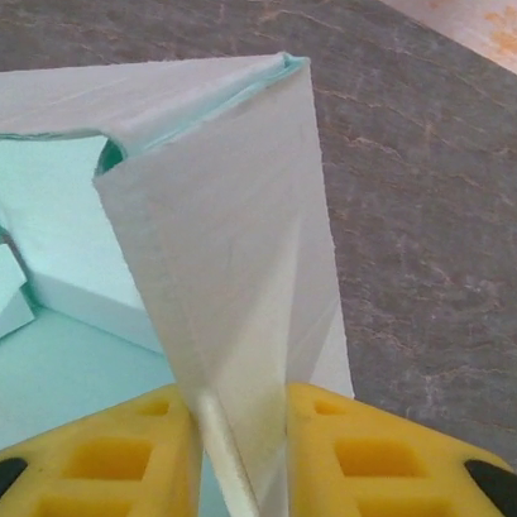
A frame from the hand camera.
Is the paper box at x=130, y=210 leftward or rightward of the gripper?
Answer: To line up with the paper box at x=130, y=210, the gripper must shift left.
